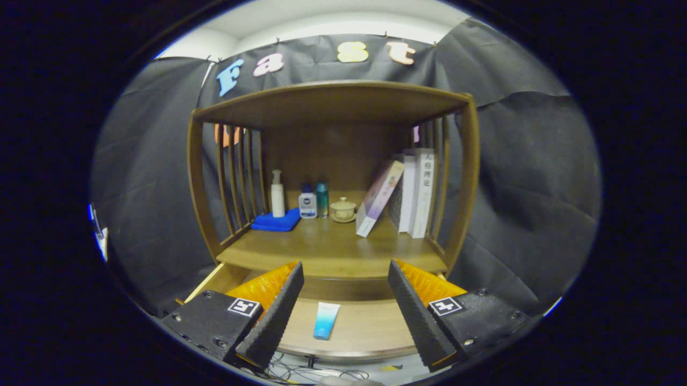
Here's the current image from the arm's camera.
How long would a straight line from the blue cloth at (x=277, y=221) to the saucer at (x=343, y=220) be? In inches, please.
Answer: 8.5
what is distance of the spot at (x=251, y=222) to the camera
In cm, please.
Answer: 50.9
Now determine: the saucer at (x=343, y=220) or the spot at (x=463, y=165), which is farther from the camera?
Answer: saucer at (x=343, y=220)
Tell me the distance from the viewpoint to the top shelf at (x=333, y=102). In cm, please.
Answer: 31.4
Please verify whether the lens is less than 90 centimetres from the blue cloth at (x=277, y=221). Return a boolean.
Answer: True
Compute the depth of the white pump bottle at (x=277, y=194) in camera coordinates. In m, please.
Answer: 0.588
